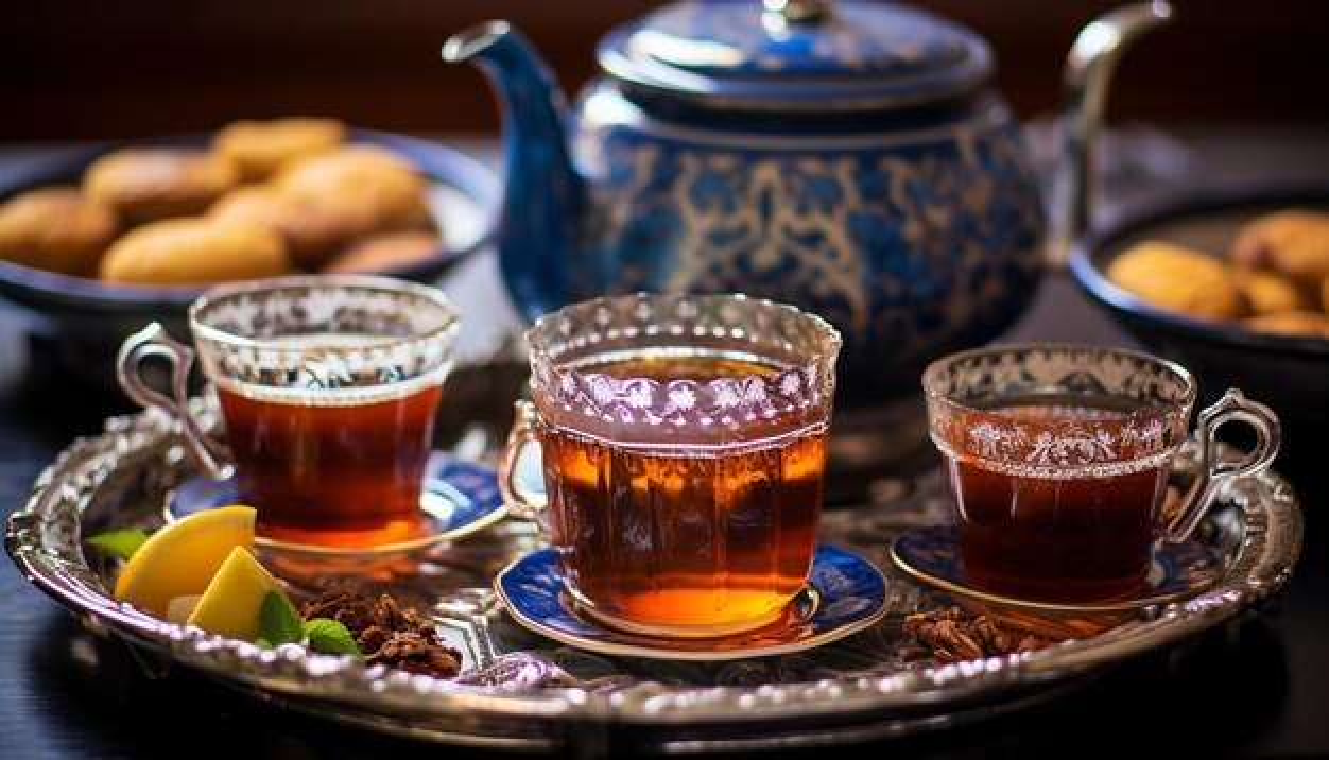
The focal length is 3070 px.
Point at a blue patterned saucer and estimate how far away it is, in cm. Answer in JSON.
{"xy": [797, 631], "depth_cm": 87.6}
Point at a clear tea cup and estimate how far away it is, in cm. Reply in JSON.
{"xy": [1075, 465], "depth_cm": 88.6}
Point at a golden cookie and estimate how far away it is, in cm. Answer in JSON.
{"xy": [194, 253], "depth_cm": 115.1}
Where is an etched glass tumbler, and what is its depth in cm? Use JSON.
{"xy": [678, 457], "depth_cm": 86.5}
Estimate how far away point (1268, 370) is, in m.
1.030
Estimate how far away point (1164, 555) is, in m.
0.940
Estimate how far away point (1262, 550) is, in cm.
92.1
